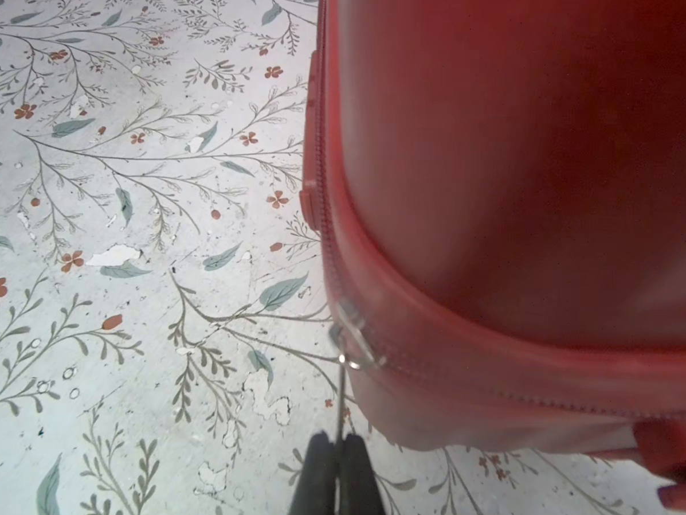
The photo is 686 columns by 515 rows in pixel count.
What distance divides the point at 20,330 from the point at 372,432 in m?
0.20

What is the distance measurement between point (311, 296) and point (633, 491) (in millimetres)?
173

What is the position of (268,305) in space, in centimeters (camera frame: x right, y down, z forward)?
(-4.3, 2.6, 22.4)

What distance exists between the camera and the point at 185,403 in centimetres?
19.8

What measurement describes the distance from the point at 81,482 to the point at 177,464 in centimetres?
4.4

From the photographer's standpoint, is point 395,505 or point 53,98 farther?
point 53,98

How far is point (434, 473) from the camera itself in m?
0.18

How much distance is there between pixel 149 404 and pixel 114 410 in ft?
0.06

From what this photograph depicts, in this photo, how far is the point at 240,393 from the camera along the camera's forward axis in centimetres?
20.0

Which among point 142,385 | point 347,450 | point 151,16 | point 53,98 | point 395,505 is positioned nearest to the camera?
point 347,450

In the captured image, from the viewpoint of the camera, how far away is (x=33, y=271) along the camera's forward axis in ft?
0.78

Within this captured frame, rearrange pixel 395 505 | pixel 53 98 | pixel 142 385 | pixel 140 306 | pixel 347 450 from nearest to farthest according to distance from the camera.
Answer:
pixel 347 450, pixel 395 505, pixel 142 385, pixel 140 306, pixel 53 98

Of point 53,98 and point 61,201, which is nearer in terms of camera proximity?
point 61,201

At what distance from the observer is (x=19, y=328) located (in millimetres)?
219

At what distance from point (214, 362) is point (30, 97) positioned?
0.29 metres

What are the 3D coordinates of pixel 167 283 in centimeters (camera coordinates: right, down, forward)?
(-10.7, 1.4, 23.2)

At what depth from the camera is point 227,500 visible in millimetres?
177

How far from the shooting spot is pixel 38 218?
10.12 inches

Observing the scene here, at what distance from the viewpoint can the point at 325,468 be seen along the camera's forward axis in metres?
0.08

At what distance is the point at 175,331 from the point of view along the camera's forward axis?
217 millimetres

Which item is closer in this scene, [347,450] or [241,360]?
[347,450]

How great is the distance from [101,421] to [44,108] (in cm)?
26.1

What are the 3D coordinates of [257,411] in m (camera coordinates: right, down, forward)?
(-0.043, 0.072, 0.196)
